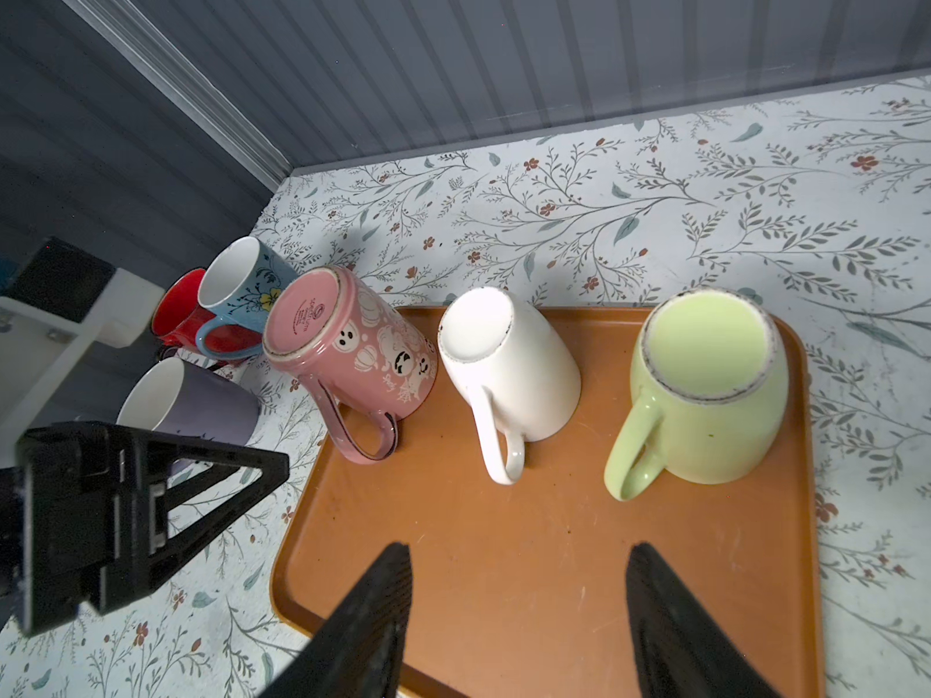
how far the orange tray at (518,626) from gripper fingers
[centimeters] about 19.4 cm
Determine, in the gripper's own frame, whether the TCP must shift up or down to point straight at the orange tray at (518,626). down
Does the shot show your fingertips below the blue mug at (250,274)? yes
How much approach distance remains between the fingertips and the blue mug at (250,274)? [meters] about 0.300 m
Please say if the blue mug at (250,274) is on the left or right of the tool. left
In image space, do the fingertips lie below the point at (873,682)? no
